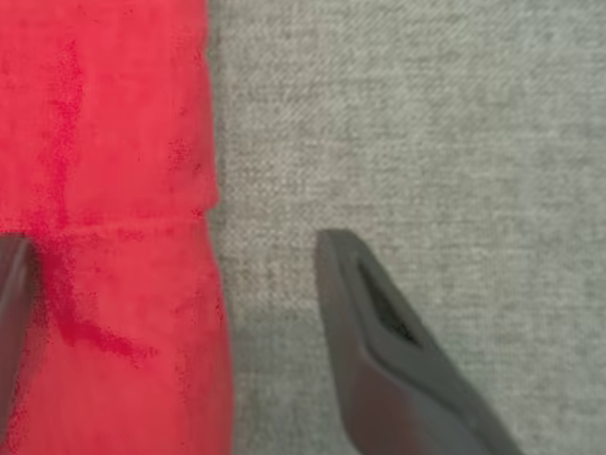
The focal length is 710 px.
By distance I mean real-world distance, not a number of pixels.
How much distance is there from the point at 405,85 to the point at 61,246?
62 millimetres

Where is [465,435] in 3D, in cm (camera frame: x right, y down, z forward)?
(1.6, 2.1, 7.8)

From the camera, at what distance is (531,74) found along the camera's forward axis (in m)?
0.123

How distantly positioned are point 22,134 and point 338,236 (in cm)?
5.0

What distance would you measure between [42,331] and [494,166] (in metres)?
0.075

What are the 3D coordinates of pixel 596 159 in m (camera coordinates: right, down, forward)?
(0.045, -0.011, 0.122)

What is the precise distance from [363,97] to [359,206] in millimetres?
18

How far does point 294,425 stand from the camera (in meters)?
0.113

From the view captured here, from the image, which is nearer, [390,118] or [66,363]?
[66,363]

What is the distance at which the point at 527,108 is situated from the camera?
0.402 ft

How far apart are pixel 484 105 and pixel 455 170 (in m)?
0.012

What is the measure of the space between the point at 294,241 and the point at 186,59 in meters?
0.034

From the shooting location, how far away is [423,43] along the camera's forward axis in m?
0.123

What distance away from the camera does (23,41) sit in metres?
0.105

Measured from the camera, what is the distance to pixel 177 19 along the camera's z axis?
0.106m

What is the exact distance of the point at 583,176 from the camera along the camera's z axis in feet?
0.398

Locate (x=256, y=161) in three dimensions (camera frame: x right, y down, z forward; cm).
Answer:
(-0.8, -1.1, 11.8)

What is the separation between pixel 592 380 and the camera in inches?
4.61

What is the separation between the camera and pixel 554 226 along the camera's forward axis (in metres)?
0.120
